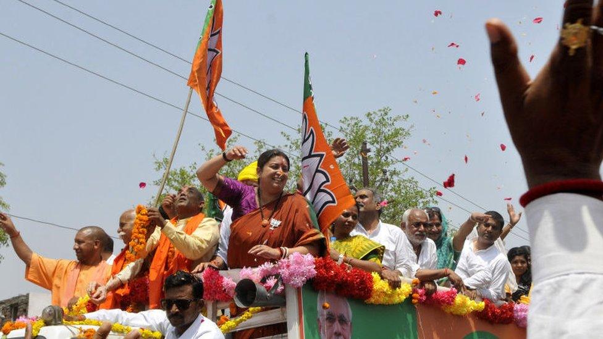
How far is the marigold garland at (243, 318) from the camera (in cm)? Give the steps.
Opposite edges: (221, 331), (260, 307)
Physical size ≈ 32.8 cm
Size in pixels = √((260 - 221)² + (331 - 307)²) = 46 px
Focal length ≈ 800 px
Distance from the camera = focal length · physical size / size in pixels = 800 · 32.8 / 46 = 570.4 cm
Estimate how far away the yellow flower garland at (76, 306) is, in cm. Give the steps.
Opposite edges: (64, 311), (88, 303)
Physical size ≈ 22.0 cm
Size in pixels = √((88 - 64)² + (311 - 303)²) = 25 px
Distance from the camera = focal length · physical size / size in pixels = 800 · 22.0 / 25 = 704.0 cm
